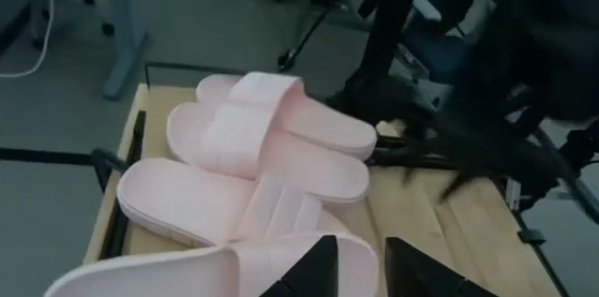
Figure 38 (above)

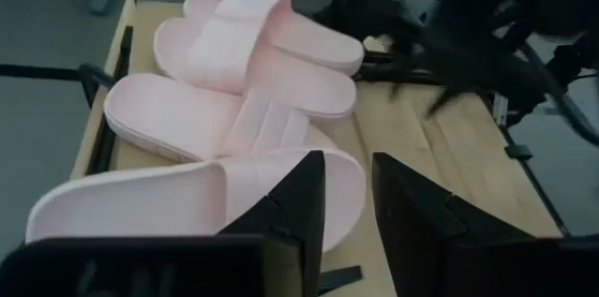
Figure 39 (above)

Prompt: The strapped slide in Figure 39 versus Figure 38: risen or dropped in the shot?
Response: risen

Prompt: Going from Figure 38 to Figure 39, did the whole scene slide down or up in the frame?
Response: up

